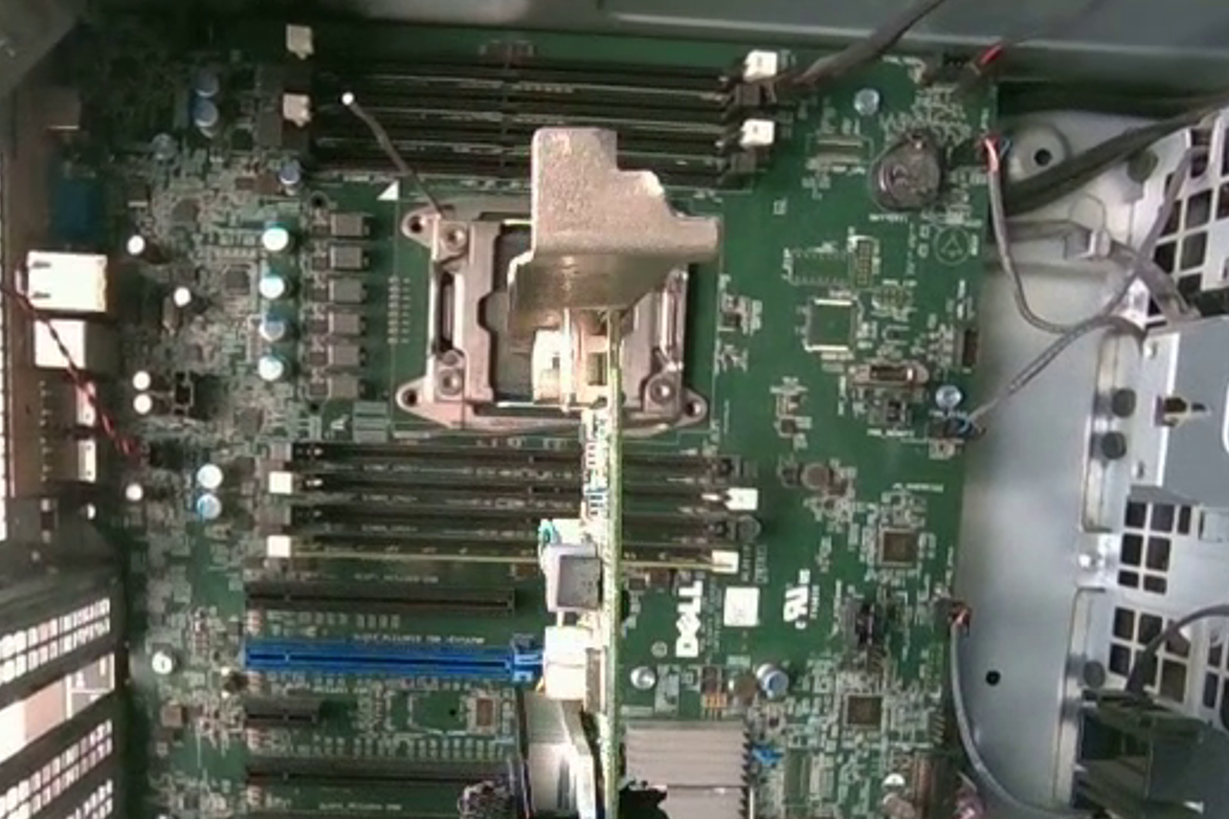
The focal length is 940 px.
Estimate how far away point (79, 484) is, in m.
0.301
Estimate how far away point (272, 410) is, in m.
0.312
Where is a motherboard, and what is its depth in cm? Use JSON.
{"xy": [353, 479], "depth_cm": 31.1}
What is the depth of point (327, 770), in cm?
32.3
